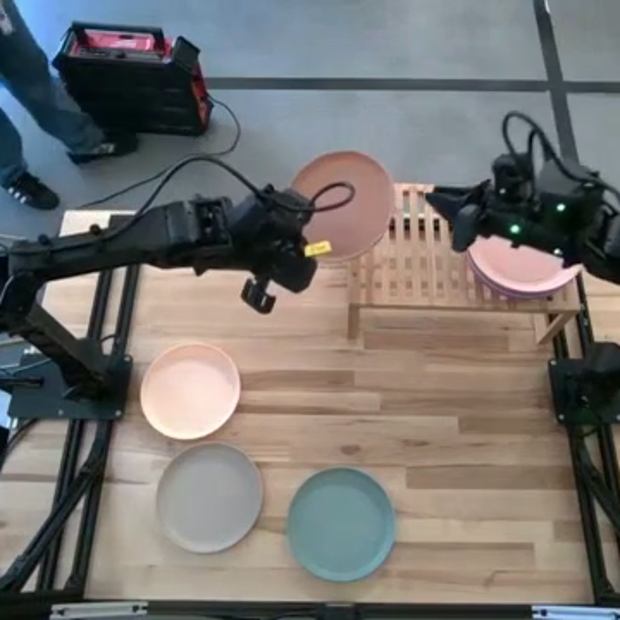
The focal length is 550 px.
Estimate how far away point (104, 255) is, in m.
0.644
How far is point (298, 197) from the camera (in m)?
0.765
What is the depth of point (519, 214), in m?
0.708
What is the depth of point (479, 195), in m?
0.770
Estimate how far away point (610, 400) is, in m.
0.930
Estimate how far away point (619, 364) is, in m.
0.878
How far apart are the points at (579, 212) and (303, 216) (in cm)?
35.1
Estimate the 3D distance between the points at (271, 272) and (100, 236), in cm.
22.2
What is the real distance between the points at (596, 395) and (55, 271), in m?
0.847
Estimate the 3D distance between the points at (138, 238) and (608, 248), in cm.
56.1
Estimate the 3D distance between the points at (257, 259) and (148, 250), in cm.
14.9
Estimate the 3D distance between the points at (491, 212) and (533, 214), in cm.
5.2
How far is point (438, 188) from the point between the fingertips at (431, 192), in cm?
1.3
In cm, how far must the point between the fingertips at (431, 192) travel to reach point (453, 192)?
3.2
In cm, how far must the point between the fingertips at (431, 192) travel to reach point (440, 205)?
3.5
